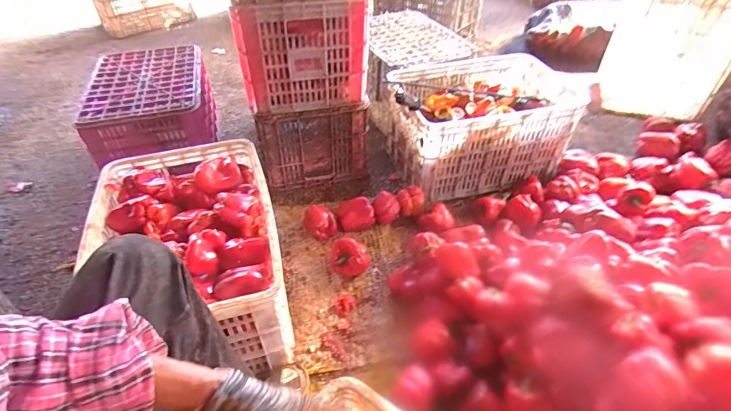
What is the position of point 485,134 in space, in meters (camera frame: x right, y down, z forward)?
(0.324, -0.192, 1.133)

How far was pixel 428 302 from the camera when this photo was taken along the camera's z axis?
3.014 feet

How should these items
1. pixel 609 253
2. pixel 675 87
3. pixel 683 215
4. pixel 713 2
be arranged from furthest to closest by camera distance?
pixel 675 87
pixel 713 2
pixel 683 215
pixel 609 253

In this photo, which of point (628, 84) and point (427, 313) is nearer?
point (427, 313)

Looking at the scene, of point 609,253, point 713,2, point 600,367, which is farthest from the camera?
point 713,2

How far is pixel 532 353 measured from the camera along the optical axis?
706mm

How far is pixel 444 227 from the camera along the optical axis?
108.9 cm

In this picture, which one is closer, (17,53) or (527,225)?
(527,225)

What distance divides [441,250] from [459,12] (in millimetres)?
1821

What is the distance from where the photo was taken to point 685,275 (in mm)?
777

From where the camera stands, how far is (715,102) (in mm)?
1504

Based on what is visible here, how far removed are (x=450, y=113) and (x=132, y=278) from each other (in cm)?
103.5

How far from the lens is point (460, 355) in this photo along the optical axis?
31.38 inches

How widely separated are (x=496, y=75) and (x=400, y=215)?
2.157 feet

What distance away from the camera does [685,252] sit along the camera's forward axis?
855 mm

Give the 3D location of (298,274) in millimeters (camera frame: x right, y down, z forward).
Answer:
(-165, 170, 1003)

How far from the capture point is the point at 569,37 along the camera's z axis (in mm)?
2115

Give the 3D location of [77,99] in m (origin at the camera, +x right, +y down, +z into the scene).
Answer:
(-0.954, -0.351, 1.350)

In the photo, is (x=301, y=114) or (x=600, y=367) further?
(x=301, y=114)

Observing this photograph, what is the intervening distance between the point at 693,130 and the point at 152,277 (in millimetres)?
1664

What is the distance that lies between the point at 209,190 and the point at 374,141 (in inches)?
29.61

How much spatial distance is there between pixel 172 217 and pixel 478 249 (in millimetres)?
676

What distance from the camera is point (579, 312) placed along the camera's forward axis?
27.23 inches
